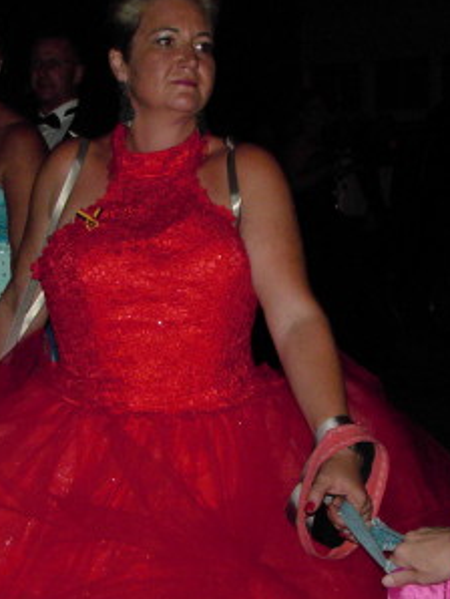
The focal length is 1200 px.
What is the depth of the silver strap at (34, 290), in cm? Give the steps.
Opposite edges: (81, 138), (18, 343)
Actual size ≈ 36.2 cm
Size in pixels = √((81 − 18)² + (343 − 138)²) = 214 px
Depth = focal length × actual size ÷ size in pixels = 1200 × 36.2 ÷ 214 = 203.0 cm
